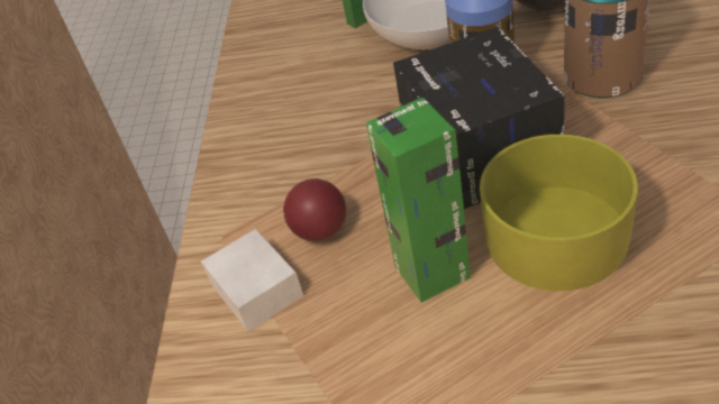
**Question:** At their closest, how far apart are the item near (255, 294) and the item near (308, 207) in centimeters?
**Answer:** 2.4 centimeters

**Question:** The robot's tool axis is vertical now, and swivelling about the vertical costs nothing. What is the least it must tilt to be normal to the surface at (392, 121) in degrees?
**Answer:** 0 deg

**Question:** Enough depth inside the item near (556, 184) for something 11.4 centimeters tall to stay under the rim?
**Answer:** no

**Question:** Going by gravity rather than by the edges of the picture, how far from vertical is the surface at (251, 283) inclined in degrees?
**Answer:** 90 deg

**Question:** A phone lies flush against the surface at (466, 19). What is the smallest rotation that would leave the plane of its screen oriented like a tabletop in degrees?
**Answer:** 90 deg

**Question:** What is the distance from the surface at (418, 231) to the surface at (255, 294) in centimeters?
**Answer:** 13.9 centimeters

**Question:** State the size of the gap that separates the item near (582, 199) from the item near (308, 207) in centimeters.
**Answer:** 11.5 centimeters

